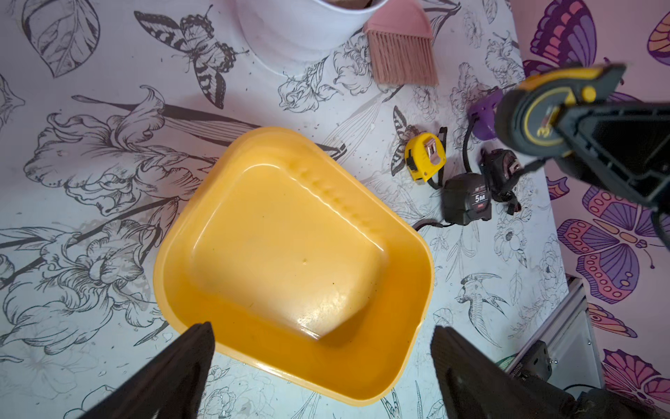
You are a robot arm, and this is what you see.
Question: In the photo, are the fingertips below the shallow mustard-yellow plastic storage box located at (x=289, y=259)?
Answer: Yes

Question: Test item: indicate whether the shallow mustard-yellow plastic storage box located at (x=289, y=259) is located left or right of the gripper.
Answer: Left

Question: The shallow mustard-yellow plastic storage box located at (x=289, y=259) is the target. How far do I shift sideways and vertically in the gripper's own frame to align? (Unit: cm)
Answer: Left by 3.9 centimeters, then down by 7.2 centimeters

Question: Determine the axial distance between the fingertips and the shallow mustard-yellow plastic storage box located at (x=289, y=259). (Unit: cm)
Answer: 13.6 centimeters

